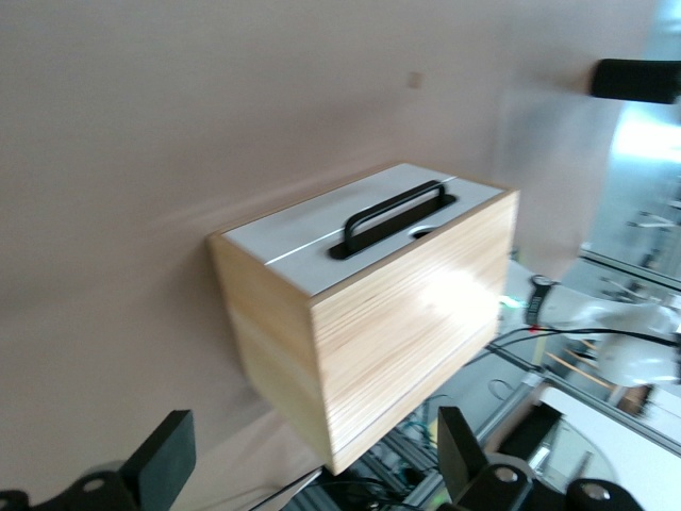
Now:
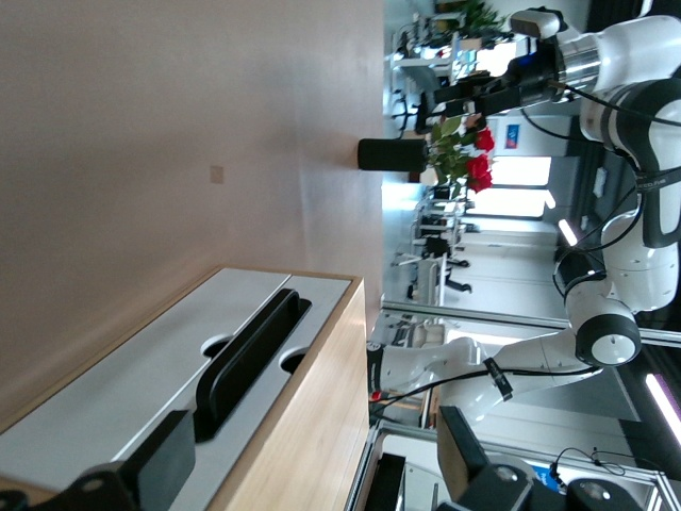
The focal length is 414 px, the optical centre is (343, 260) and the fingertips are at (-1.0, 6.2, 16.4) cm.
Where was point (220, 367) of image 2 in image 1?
[362, 217]
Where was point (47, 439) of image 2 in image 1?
[261, 235]
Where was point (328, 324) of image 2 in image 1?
[462, 216]
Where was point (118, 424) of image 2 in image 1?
[297, 237]
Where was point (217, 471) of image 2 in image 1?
[339, 275]
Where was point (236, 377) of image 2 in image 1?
[375, 232]
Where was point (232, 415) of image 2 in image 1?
[362, 251]
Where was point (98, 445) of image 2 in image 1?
[284, 244]
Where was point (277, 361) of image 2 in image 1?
[409, 230]
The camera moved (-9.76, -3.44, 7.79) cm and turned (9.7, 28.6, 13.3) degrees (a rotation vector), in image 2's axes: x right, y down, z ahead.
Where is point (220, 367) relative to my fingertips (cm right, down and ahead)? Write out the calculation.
Match in image 1: (362, 217)
Lens distortion: small
Corrected for the turn = (362, 217) rotated by (-9.7, -28.6, -13.3) degrees = (140, 310)
Shift in x = 140 - 220 = -80 px
Pixels from centre = 140 - 343 = -203 px
Depth = (focal length · move right - pixels from centre · move ahead) / shift = (414 · (-9.76) - (-203) · 7.79) / (-80) = (-4040.64 - (-1581.37)) / (-80) = -2459.27 / (-80) = 30.7 cm
Right of the camera = (x - centre x) · depth / focal length = (220 - 343) · 30.7 / 414 = -9.1 cm
Down from the camera = (y - centre y) · depth / focal length = (367 - 260) · 30.7 / 414 = 7.9 cm
Offset = (right, down, depth) - fingertips = (-9.1, 7.9, 30.7) - (-1.0, 6.2, 16.4) = (-8.1, 1.7, 14.3) cm
Between the fingers? no
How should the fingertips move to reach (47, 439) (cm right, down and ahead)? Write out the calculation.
Match in image 1: (261, 235)
Lens distortion: small
Corrected for the turn = (261, 235) rotated by (-9.7, -28.6, -13.3) degrees = (2, 364)
Shift in y = 364 - 439 = -75 px
Pixels from centre = 364 - 260 = 104 px
Depth = (focal length · move down - pixels from centre · move ahead) / shift = (414 · (-3.44) - 104 · 7.79) / (-75) = (-1424.16 - 810.16) / (-75) = -2234.32 / (-75) = 29.8 cm
Right of the camera ≈ -21.6 cm
Down from the camera ≈ 13.0 cm
Offset = (right, down, depth) - fingertips = (-21.6, 13.0, 29.8) - (-1.0, 6.2, 16.4) = (-20.6, 6.8, 13.4) cm
Between the fingers? no
